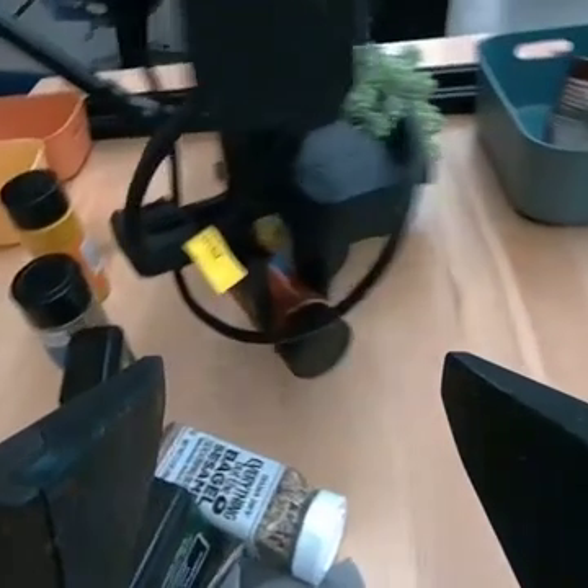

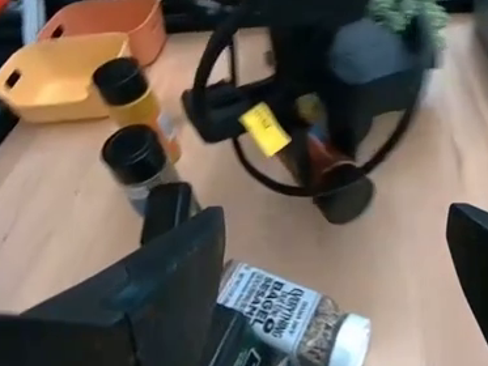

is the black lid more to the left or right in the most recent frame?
left

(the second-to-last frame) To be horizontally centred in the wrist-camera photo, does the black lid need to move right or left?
right

